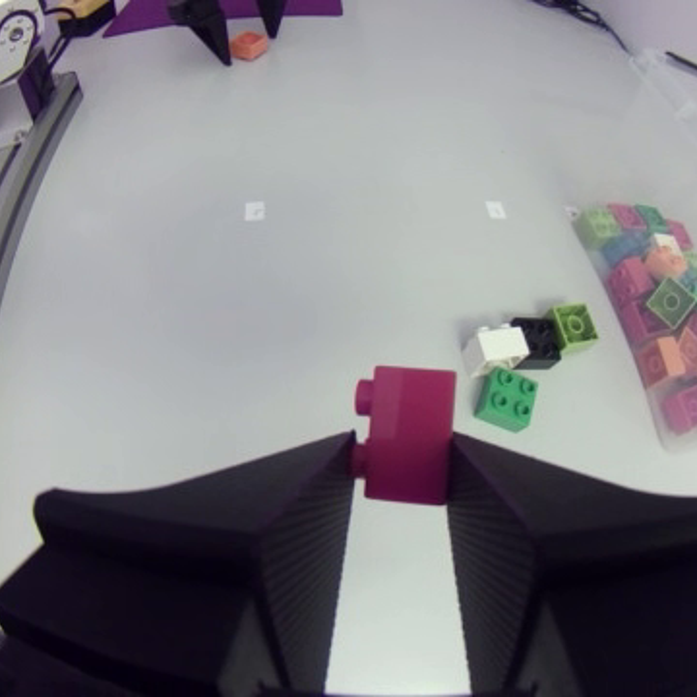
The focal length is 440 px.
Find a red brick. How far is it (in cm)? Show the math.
Pixel: (407, 430)
Endpoints: (398, 503), (406, 369)
Size in pixels = sqrt((406 - 398)^2 + (503 - 369)^2) = 134 px
True size ≈ 3.2 cm
Depth = focal length * true size / size in pixels = 440 * 3.2 / 134 = 10.5 cm
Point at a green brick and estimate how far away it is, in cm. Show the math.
Pixel: (508, 399)
Endpoints: (498, 427), (516, 372)
Size in pixels = sqrt((516 - 498)^2 + (427 - 372)^2) = 58 px
True size ≈ 3.7 cm
Depth = focal length * true size / size in pixels = 440 * 3.7 / 58 = 28.1 cm
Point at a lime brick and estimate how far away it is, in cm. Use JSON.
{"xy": [572, 328], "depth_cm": 31.0}
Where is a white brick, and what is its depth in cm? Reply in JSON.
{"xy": [492, 349], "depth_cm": 26.7}
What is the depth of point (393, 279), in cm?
31.2
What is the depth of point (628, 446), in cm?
29.0
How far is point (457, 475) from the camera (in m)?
0.09
